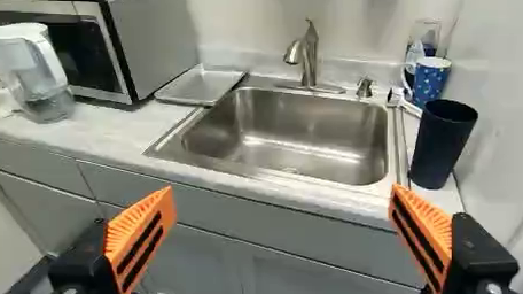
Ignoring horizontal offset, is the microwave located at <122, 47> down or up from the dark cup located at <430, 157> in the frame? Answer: Up
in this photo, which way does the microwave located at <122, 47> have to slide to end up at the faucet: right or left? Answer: Right
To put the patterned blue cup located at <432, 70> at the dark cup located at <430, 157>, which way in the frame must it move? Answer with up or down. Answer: Down
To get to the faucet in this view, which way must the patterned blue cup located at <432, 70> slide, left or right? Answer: Left
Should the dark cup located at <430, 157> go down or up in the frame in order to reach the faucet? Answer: Up
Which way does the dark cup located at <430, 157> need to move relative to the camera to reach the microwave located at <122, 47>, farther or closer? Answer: Farther
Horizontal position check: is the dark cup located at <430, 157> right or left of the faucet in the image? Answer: Right
